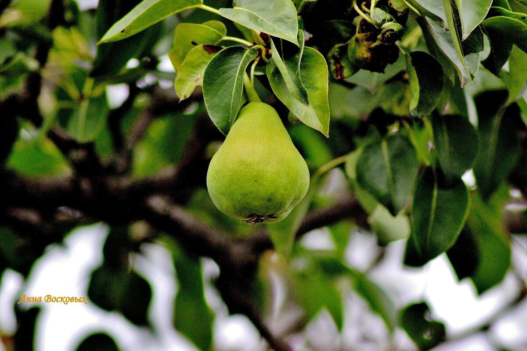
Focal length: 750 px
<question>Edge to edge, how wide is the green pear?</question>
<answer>6.4 centimeters</answer>
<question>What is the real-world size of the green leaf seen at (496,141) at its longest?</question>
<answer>8.9 centimeters</answer>
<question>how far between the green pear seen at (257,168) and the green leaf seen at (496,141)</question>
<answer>24.2 centimeters</answer>
